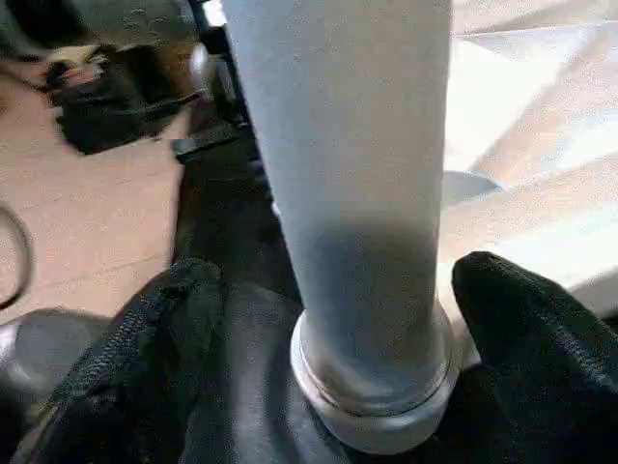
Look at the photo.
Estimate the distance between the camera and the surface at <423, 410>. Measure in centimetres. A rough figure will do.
Approximately 12 cm
